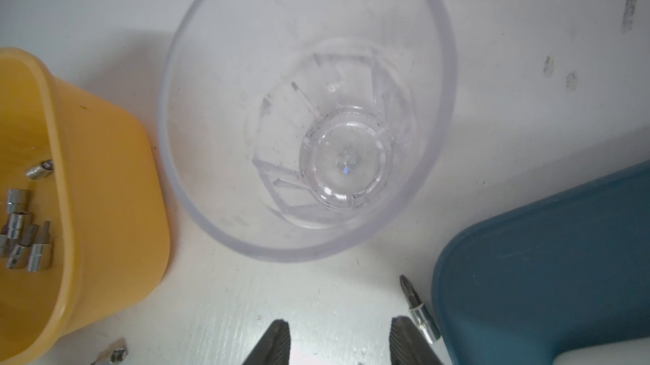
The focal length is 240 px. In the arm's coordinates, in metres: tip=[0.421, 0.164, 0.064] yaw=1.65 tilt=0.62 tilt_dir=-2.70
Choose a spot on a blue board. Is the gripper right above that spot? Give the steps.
Blue board: pixel (541, 277)
Going straight down, the gripper lands at: (346, 287)
Offset right in the picture ≈ 0.098 m
Offset up in the picture ≈ 0.011 m
Picture right, in the arm's axes = (cos(yaw), sin(yaw)) = (cos(1.65), sin(1.65)) = (-0.079, 0.997)
Picture up, in the arm's axes = (-sin(yaw), cos(yaw)) = (-0.997, -0.079)
Move = offset right × picture right + offset up × picture up = 0.098 × (-0.079, 0.997) + 0.011 × (-0.997, -0.079) = (-0.019, 0.097) m
Goal = tip + move = (0.421, 0.164) + (-0.019, 0.097) = (0.402, 0.261) m
Length of the move = √((-0.019)² + 0.097²) = 0.099 m
Lined up (within 0.02 m)? 0.099 ≥ 0.02, so no
